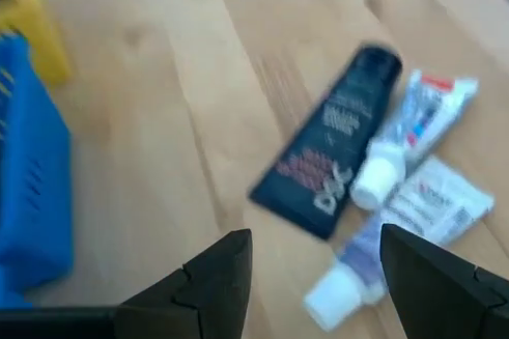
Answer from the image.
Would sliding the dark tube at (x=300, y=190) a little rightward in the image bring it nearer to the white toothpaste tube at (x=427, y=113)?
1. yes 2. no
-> 1.
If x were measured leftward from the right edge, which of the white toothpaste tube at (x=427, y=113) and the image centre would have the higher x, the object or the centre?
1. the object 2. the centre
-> 2.
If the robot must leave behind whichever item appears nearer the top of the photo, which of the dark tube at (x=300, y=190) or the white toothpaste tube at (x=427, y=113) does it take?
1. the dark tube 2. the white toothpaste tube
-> 1.
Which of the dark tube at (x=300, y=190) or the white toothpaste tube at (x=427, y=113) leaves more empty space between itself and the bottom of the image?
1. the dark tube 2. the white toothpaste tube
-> 2.
